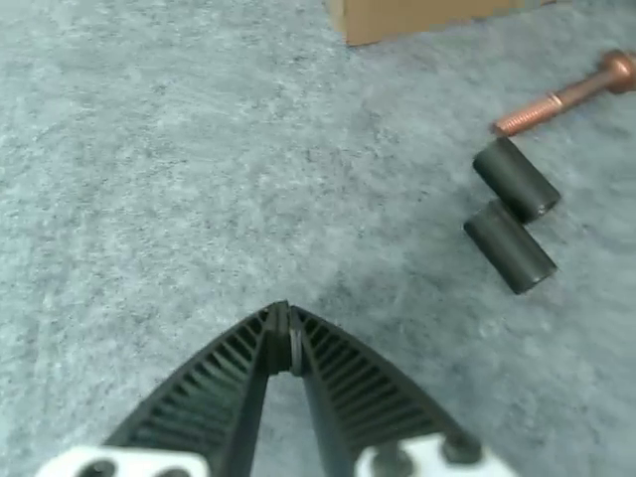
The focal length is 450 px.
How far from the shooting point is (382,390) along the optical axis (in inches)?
3.62

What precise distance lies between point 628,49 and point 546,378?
179 mm

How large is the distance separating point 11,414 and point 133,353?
0.155 feet

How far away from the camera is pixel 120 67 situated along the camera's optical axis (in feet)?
0.761

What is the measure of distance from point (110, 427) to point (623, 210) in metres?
0.220

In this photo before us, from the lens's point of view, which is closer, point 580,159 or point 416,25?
point 580,159

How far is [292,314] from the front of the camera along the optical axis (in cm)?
12.3

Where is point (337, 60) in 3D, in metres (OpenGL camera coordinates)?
(0.011, 0.092, -0.231)

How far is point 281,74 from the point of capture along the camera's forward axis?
228mm

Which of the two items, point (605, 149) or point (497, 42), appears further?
point (497, 42)

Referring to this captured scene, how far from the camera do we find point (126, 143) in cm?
21.2

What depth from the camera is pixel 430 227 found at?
0.621ft

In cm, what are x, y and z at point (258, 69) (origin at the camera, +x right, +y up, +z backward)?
(-3.0, 8.7, -22.9)

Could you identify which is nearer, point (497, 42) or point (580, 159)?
point (580, 159)

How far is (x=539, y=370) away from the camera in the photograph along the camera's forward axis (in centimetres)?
16.5

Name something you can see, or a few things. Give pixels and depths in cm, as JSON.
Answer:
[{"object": "loose copper bolt", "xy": [566, 94], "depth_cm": 20.4}]

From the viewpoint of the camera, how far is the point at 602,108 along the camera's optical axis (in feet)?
0.698

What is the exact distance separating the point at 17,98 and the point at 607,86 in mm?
286
